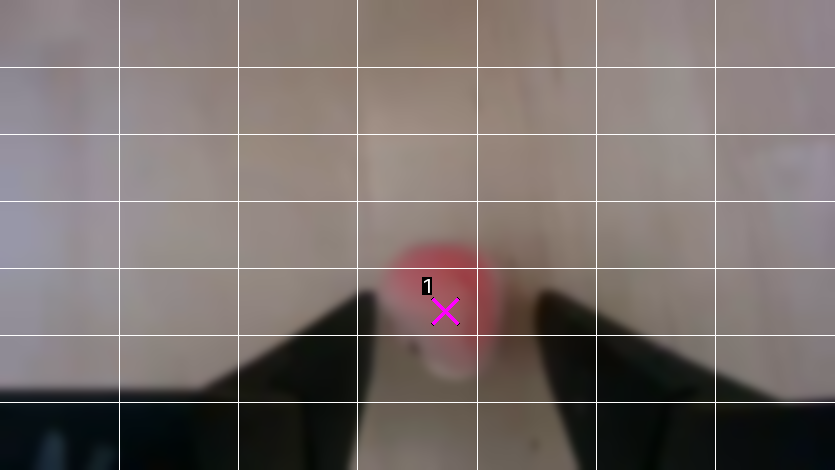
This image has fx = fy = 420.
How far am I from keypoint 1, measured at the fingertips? 1.4 cm
